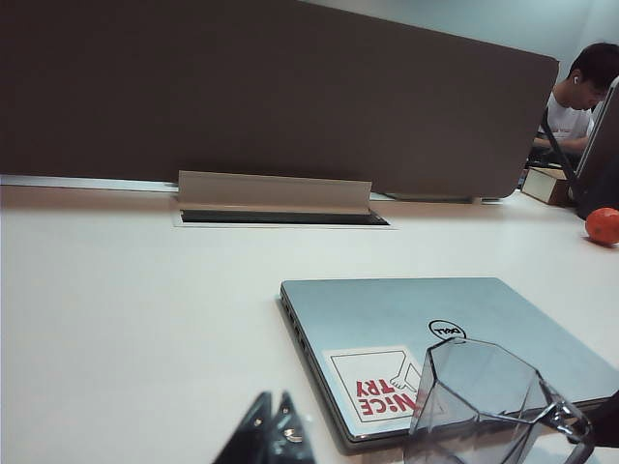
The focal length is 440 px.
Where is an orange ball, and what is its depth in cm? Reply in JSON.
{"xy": [604, 224], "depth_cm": 90.2}
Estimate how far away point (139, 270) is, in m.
0.528
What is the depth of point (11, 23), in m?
0.590
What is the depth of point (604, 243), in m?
0.920
